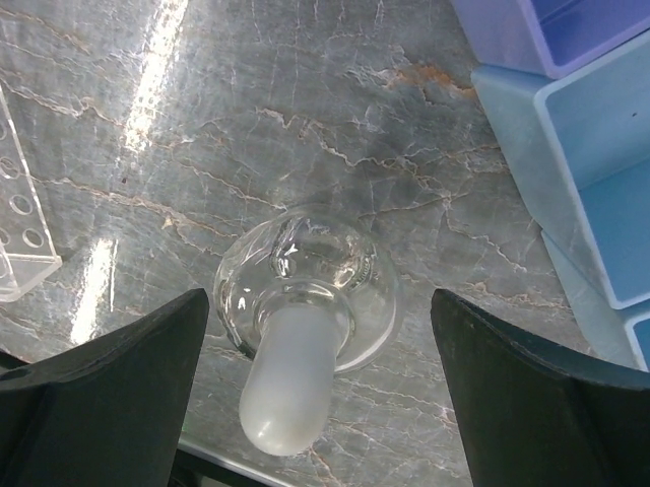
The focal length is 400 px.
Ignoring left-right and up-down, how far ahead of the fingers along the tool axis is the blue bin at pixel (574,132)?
~59 mm
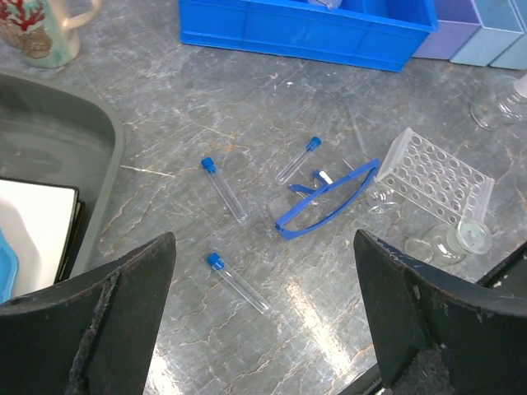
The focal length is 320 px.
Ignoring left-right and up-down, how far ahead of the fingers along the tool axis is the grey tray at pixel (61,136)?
~206 mm
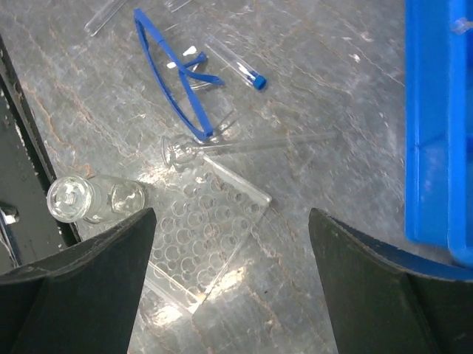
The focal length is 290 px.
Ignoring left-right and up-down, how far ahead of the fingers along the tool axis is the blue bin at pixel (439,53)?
~126 mm
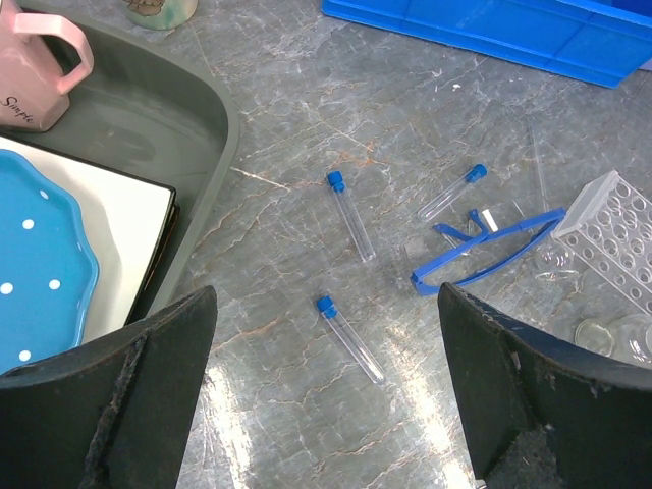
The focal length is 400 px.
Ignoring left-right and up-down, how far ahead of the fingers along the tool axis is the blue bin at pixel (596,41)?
~311 mm
